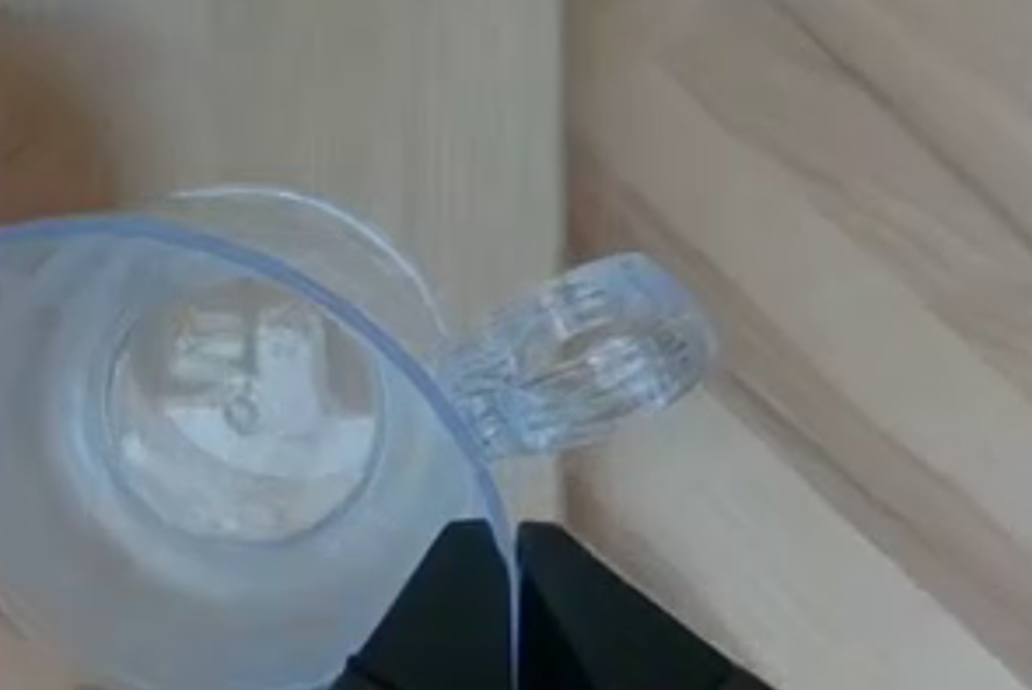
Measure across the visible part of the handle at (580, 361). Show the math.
Actual size ≈ 1.9 cm
Endpoints: (544, 287), (611, 422)
Size in the image = √((611 - 544)² + (422 - 287)²) = 151 px
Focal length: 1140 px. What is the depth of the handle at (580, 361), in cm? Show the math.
Depth = focal length × actual size / size in the image = 1140 × 1.9 / 151 = 14.3 cm
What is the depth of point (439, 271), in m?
0.231
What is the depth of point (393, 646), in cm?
7.8
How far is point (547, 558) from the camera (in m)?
0.095
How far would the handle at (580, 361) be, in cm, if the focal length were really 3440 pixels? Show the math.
Depth = focal length × actual size / size in the image = 3440 × 1.9 / 151 = 43.3 cm
